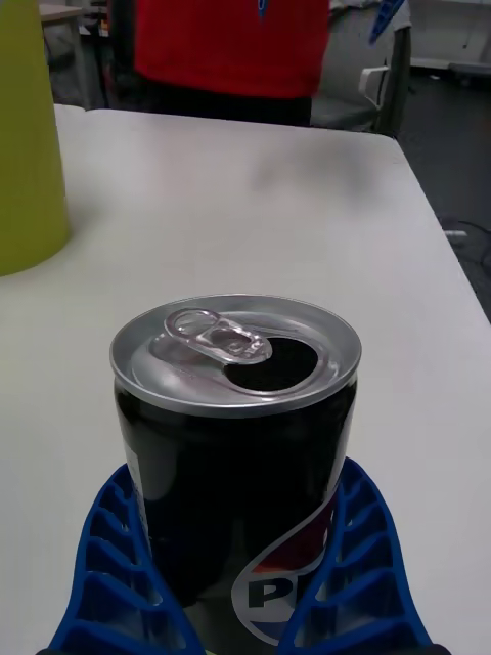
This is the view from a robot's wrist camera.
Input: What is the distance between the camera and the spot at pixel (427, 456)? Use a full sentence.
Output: The distance between the lens and the spot at pixel (427, 456) is 26.4 cm.
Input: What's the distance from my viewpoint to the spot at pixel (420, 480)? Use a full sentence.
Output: The spot at pixel (420, 480) appears at a camera distance of 25.1 cm.
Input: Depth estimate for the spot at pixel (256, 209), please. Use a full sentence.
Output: The camera is separated from the spot at pixel (256, 209) by 51.0 cm.
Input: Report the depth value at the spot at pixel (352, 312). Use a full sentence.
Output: The spot at pixel (352, 312) is at a depth of 36.9 cm.
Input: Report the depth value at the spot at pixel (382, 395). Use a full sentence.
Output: Judging by eye, the spot at pixel (382, 395) is 30.0 cm from the camera.
